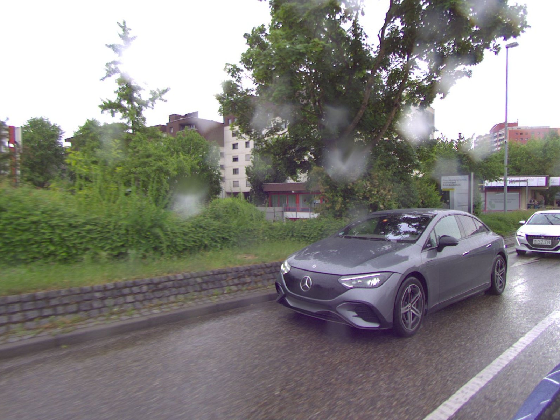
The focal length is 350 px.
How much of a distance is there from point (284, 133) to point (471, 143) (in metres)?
9.69

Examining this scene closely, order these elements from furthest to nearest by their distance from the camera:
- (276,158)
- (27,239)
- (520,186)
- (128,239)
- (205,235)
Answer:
(520,186), (276,158), (205,235), (128,239), (27,239)

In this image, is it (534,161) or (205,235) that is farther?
(534,161)

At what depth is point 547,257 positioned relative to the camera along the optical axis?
1058 centimetres

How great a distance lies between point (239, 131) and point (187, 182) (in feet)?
126

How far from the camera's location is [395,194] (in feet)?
35.7

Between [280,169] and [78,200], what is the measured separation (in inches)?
342

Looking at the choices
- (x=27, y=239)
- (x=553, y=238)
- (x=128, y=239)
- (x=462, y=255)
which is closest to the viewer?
(x=462, y=255)

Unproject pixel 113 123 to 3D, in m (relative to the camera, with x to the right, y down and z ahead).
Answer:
(-8.02, -4.03, 16.57)

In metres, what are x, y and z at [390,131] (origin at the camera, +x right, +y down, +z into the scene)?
(3.99, -2.73, 12.56)

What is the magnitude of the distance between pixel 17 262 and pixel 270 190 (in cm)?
4614

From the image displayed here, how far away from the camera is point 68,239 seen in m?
5.99

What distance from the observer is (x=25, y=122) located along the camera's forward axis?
79.0 m

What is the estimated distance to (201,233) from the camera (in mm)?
8026

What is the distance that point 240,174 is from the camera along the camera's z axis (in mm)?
76371

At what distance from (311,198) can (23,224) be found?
741 centimetres

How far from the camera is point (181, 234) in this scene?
24.1ft

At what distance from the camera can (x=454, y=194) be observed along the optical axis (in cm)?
1528

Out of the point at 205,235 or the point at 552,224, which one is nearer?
the point at 205,235

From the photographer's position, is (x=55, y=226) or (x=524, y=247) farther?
(x=524, y=247)

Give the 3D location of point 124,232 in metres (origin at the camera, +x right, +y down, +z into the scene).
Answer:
(-2.95, 0.42, 6.54)

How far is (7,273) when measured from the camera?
4.89 metres

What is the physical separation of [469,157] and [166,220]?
610 inches
